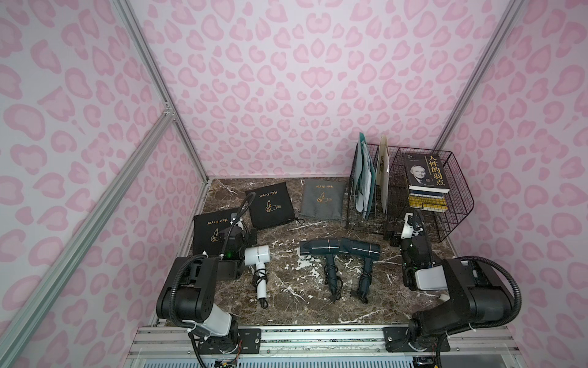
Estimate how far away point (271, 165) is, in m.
1.223
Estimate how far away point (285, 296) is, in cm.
84.7
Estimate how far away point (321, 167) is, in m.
1.244
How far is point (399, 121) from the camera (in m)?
1.035
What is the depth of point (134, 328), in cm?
76.8
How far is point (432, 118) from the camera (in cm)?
102.2
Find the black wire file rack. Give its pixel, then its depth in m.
(421, 192), 0.888 m
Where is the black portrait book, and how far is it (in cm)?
(424, 172), 93.5 cm
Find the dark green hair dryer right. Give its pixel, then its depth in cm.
(370, 250), 89.3 cm
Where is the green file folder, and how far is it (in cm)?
(365, 193), 92.1 cm
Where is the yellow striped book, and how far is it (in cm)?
(433, 201), 97.2 cm
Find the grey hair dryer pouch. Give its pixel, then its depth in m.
(321, 199), 1.135 m
